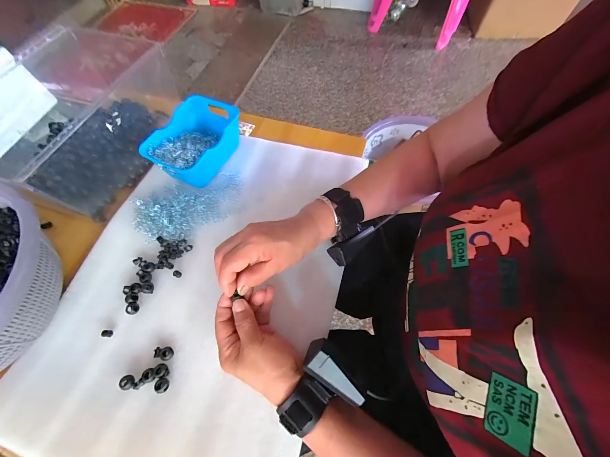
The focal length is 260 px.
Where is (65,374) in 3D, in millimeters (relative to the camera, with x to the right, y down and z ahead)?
(-291, 177, 315)

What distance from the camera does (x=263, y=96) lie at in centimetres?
133.7

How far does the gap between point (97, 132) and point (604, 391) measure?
2.181ft

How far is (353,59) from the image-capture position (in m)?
1.392

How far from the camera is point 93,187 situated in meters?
0.438

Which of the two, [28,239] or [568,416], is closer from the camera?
[568,416]

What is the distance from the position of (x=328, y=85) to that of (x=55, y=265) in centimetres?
132.6

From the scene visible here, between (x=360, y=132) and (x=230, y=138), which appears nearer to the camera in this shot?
(x=230, y=138)

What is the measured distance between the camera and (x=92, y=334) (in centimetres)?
33.9

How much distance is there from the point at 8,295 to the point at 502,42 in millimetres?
2090

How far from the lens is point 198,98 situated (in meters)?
0.459

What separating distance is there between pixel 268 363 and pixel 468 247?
21.5 centimetres

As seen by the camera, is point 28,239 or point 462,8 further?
point 462,8

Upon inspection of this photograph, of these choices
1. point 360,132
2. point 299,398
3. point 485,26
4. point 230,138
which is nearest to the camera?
point 299,398

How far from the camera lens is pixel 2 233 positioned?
33.4cm

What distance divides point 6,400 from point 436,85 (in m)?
1.690

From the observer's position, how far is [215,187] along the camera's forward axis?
439mm

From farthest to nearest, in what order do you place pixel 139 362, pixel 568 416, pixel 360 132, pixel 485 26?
1. pixel 485 26
2. pixel 360 132
3. pixel 139 362
4. pixel 568 416

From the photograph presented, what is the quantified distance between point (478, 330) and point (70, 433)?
1.361 ft

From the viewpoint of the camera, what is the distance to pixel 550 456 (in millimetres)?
136

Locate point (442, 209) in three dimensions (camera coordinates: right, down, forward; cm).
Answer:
(12.5, -1.7, 23.6)

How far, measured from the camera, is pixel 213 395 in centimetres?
30.4

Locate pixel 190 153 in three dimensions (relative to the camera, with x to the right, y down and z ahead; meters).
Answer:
(-0.180, -0.117, 0.408)
